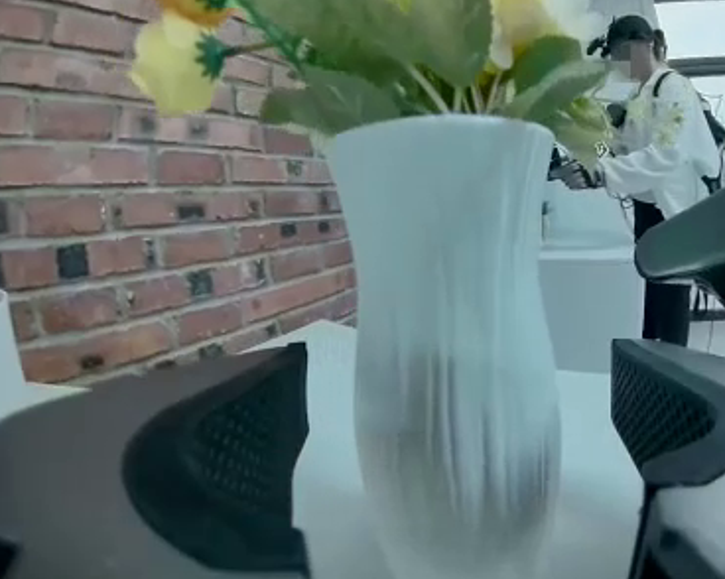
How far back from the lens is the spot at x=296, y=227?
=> 601 mm.
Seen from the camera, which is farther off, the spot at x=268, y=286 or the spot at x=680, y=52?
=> The spot at x=680, y=52, it's more distant.
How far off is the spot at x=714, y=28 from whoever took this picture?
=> The spot at x=714, y=28 sits about 569 mm away.
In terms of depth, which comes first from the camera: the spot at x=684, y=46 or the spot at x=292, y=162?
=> The closer one is the spot at x=292, y=162.
